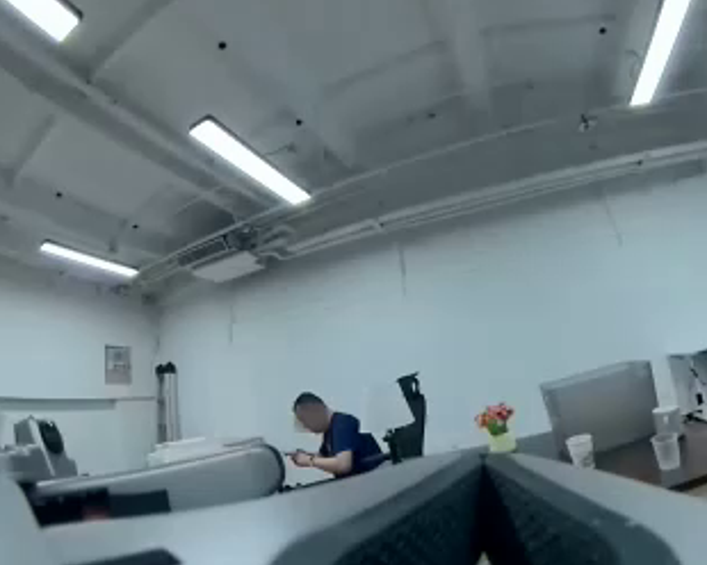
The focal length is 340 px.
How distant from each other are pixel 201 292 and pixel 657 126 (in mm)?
6569

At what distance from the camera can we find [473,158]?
364.3 cm

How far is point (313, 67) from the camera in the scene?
2.87m

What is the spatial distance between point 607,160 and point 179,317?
20.421ft

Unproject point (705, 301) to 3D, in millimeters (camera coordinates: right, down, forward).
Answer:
(3394, 199, 2179)

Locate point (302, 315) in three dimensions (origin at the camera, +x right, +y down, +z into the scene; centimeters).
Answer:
(-64.3, 40.6, 445.9)

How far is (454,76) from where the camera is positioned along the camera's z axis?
2946mm

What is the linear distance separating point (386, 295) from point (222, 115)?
2.50 meters

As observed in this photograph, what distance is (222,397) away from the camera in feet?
15.78

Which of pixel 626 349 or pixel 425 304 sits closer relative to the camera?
pixel 626 349

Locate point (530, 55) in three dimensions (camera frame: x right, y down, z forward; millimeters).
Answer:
(1501, -2215, 2603)

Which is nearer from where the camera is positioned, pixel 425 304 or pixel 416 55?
pixel 416 55

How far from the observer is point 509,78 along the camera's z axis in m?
2.90

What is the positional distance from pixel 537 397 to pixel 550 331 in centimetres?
69.6

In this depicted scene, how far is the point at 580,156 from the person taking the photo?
9.912ft

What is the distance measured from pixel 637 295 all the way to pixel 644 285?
0.415ft

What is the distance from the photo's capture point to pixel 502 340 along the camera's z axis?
3.22 metres

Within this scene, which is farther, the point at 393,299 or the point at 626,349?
the point at 393,299

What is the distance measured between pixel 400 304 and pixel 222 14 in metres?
3.15

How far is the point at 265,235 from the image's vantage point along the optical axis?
4.26 metres

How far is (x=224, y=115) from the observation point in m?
3.24
